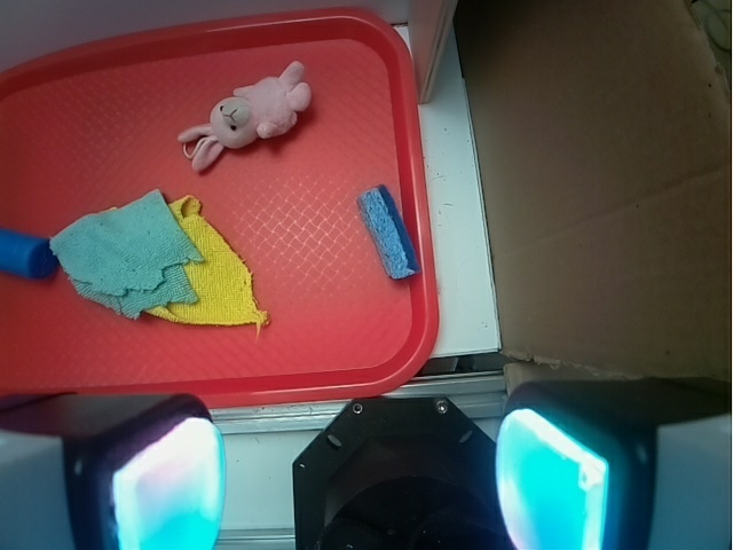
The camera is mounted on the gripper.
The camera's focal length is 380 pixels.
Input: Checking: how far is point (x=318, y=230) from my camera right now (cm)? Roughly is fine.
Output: 32 centimeters.
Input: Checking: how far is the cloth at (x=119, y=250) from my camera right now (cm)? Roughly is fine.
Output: 31 centimeters.
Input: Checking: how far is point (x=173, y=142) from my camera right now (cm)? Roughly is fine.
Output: 32 centimeters.
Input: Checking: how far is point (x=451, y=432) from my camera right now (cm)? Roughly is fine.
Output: 29 centimeters.
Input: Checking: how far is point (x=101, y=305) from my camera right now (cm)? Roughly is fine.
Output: 32 centimeters.
